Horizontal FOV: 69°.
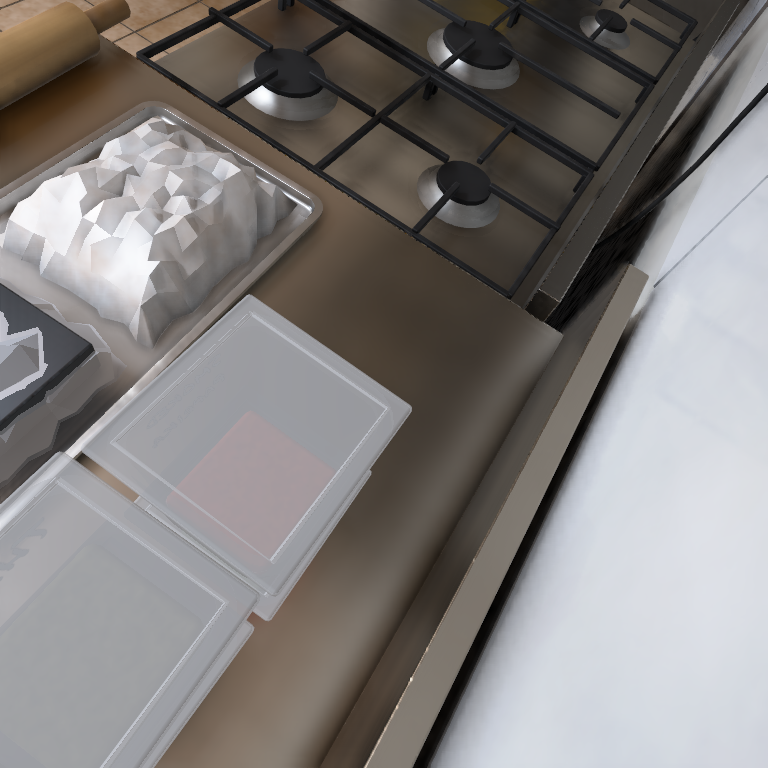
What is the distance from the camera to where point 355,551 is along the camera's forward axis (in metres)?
0.399

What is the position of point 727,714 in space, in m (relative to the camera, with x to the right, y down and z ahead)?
(0.077, 0.074, 0.126)

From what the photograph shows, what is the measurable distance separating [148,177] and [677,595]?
45.6cm

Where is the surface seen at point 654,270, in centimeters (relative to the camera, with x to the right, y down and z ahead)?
(26.9, -11.3, 55.8)

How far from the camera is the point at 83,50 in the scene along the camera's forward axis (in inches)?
21.44

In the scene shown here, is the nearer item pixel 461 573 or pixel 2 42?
pixel 461 573

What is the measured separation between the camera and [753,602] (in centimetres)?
14.0

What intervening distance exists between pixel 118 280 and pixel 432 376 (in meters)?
0.261

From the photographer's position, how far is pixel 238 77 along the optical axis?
0.728 metres

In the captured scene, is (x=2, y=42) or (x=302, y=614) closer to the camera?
(x=302, y=614)

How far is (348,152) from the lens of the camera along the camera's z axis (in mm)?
708

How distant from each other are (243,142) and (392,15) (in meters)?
0.485

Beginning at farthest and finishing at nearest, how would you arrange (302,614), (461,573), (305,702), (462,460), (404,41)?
(404,41)
(462,460)
(302,614)
(305,702)
(461,573)

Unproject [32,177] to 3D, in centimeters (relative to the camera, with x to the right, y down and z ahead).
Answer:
(-29.7, -17.4, 47.3)

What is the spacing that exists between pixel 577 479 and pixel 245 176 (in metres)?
0.363

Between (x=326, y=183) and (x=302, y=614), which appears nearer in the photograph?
(x=302, y=614)

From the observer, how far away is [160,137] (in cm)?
47.4

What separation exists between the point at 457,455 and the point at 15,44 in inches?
20.79

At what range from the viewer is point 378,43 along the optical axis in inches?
30.51

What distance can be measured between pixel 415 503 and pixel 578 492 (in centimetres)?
14.4

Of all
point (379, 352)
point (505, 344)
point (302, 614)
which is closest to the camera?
point (302, 614)

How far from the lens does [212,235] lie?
1.510 ft

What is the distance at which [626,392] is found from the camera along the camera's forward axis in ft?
1.146
